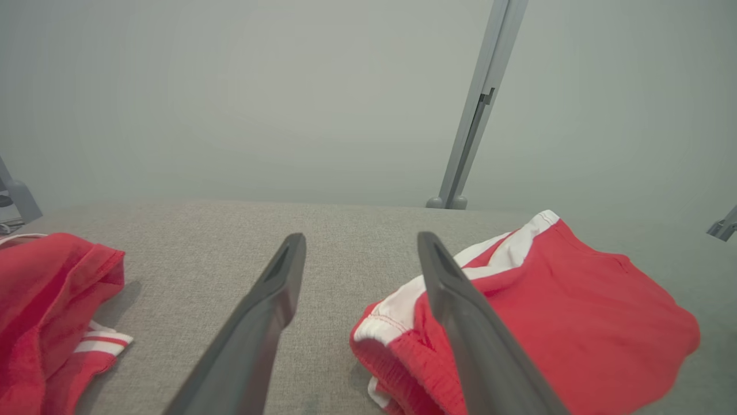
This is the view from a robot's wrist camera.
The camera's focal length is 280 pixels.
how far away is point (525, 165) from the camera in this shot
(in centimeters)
approx. 71.4 centimeters

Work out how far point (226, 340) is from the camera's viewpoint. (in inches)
approx. 2.5 inches

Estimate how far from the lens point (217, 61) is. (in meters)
approx. 0.503 meters

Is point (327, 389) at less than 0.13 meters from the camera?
no

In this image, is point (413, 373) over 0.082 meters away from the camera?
yes

